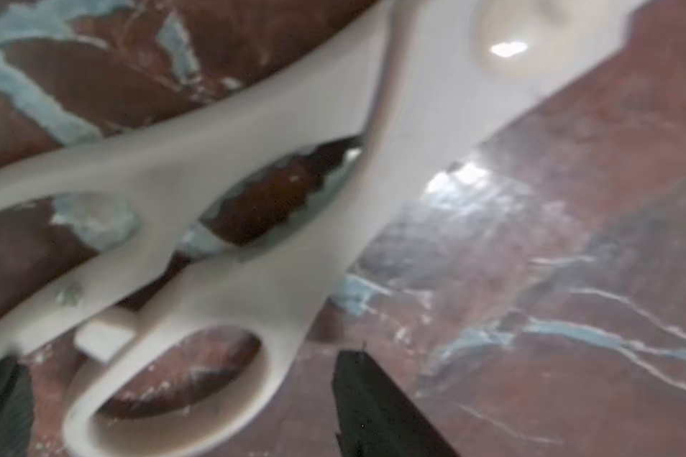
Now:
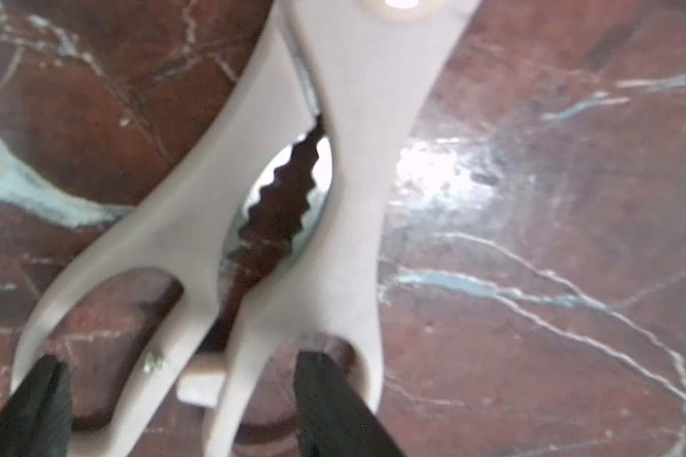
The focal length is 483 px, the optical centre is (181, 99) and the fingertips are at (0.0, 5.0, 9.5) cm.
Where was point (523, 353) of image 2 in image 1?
[632, 399]
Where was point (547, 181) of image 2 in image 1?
out of view
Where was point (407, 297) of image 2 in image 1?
[530, 344]
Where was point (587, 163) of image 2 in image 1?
out of view
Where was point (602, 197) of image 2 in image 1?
out of view
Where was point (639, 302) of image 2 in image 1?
out of view
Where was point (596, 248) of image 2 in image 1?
out of view
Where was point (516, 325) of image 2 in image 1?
[631, 374]
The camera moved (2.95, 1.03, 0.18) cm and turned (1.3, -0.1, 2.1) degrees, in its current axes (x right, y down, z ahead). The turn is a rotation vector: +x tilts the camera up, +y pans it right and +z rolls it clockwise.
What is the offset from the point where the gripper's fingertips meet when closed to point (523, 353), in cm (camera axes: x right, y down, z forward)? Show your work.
In image 1: (632, 399)
Lens distortion: small
Without the rotation = (632, 399) rotated by (-1.3, 0.1, -2.1) degrees = (651, 398)
Disparity in x = 651 - 523 = 128 px
Pixels from centre = 651 - 181 = 470 px
Depth = (focal length × move right - pixels from centre × move ahead) / disparity = (483 × 2.95 - 470 × 0.18) / 128 = (1424.85 - 84.6) / 128 = 1340.25 / 128 = 10.5 cm
Right of the camera ≈ 7.5 cm
Down from the camera ≈ 5.2 cm
Offset = (right, down, depth) - fingertips = (7.5, 5.2, 10.5) - (0.0, 5.0, 9.5) = (7.5, 0.2, 1.0) cm
Would closing now pinch that exact spot? no
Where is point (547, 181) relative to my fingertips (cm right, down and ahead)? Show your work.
In image 1: out of view, so can't triangulate
Depth ≈ 8.6 cm
Right of the camera = (x - centre x) × depth / focal length = (547 - 181) × 8.6 / 483 = 6.5 cm
Down from the camera = (y - centre y) × depth / focal length = (181 - 99) × 8.6 / 483 = 1.5 cm
Offset = (right, down, depth) - fingertips = (6.5, 1.5, 8.6) - (0.0, 5.0, 9.5) = (6.5, -3.5, -0.9) cm
Would closing now pinch that exact spot? no
